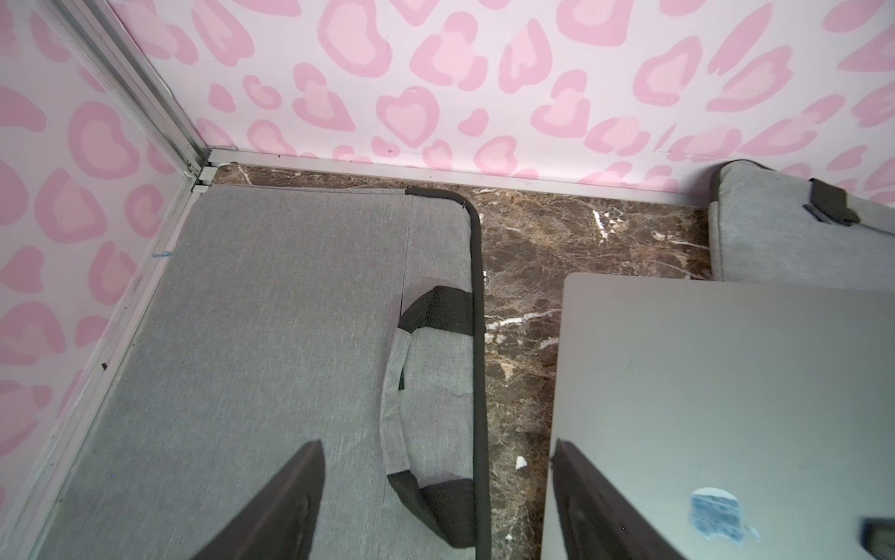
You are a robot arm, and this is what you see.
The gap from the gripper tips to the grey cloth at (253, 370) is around 23.2cm.
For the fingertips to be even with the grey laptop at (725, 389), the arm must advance 10.9cm.
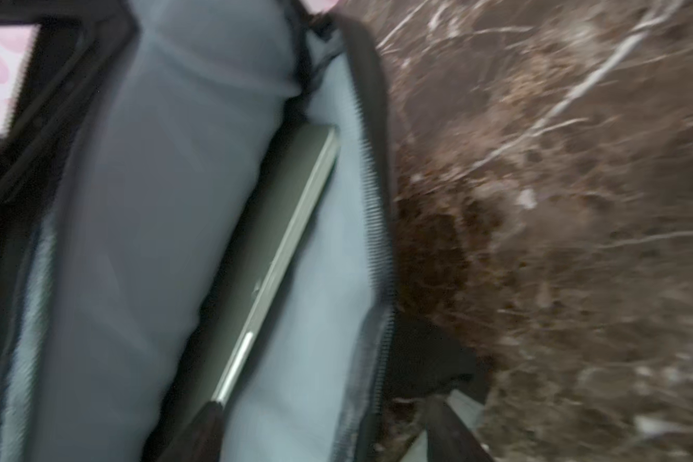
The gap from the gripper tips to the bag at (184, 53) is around 12.9cm.
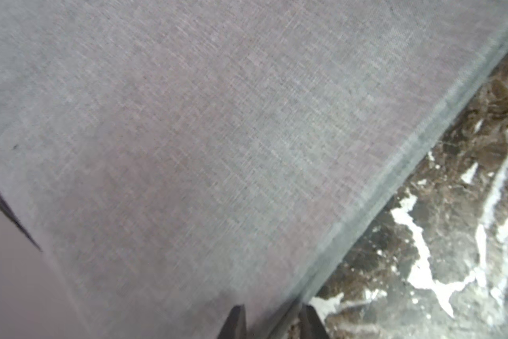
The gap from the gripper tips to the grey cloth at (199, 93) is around 8.9cm.
